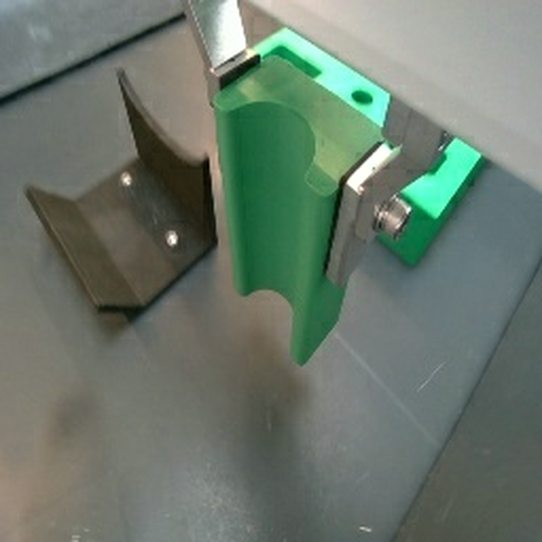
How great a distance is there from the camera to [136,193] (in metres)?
0.312

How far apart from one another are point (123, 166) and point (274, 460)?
0.826 feet

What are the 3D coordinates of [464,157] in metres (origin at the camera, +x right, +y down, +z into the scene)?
(0.172, -0.075, 0.283)

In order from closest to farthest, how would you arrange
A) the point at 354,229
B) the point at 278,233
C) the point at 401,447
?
the point at 354,229, the point at 278,233, the point at 401,447

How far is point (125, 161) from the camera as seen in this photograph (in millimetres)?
342

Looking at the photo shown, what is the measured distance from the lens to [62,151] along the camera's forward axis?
13.64 inches

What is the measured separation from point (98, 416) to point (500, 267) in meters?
0.342

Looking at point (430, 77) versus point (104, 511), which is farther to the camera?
point (104, 511)

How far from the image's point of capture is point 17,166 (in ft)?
1.099

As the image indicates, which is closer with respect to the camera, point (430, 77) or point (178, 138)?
point (430, 77)

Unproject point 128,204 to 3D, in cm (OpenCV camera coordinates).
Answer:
(-12.7, -4.8, 30.6)

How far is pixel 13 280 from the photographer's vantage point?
10.79 inches

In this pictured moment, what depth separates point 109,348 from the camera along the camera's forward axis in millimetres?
250

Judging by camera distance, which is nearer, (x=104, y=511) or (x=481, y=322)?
(x=104, y=511)

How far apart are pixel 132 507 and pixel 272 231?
0.154 metres

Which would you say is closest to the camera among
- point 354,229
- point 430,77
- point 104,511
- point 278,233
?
point 430,77

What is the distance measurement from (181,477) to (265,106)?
177 mm

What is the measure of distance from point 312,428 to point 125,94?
0.258 meters

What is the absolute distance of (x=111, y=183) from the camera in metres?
0.318

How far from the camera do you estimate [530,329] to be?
0.245 meters

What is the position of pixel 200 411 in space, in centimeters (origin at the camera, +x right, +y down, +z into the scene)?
(-4.5, 7.3, 23.1)

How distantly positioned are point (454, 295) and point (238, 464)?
0.675 ft

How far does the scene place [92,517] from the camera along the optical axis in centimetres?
20.0
